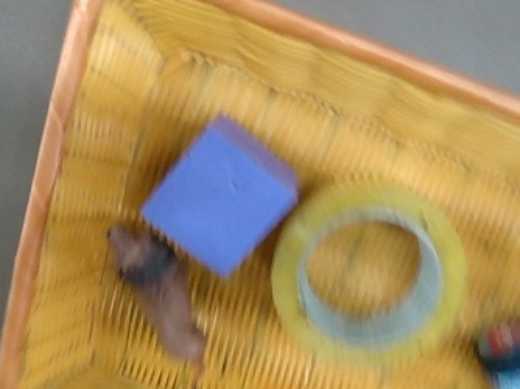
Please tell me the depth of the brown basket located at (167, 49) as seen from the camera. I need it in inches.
13.6 inches.
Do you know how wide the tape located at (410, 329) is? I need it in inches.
4.3 inches.
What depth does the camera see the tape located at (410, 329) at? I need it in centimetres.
36.0 centimetres.
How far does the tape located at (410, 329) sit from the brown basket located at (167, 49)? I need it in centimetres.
21.6 centimetres.
